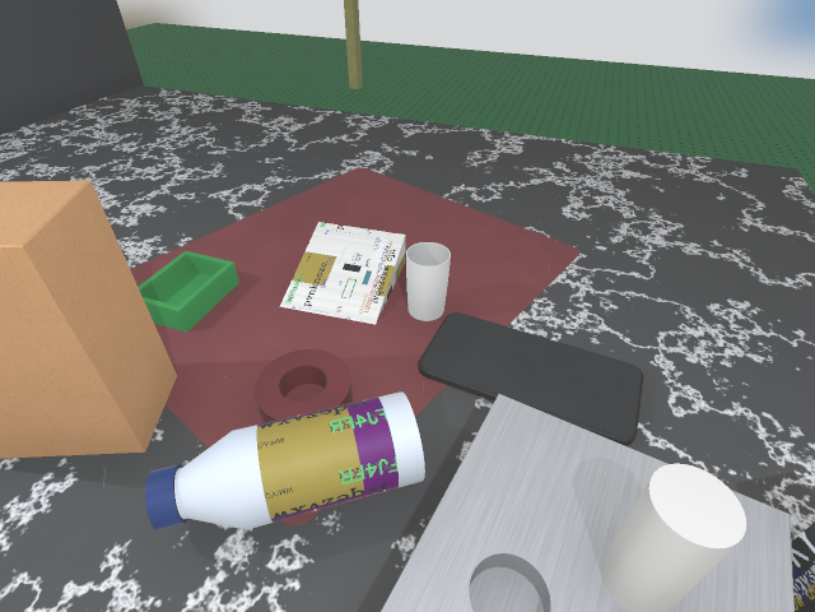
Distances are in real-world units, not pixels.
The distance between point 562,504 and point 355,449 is 10.6cm.
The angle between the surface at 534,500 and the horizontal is 0°.
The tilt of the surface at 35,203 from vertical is 90°.
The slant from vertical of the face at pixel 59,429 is 0°.
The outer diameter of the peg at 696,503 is 3.1cm.
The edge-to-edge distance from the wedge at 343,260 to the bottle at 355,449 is 10.6cm.
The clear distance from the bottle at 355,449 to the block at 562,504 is 1.8cm.
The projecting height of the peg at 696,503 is 6.5cm.
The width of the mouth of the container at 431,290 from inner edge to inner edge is 3.3cm.
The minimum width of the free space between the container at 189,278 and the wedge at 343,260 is 5.1cm.
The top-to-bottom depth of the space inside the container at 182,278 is 1.8cm.
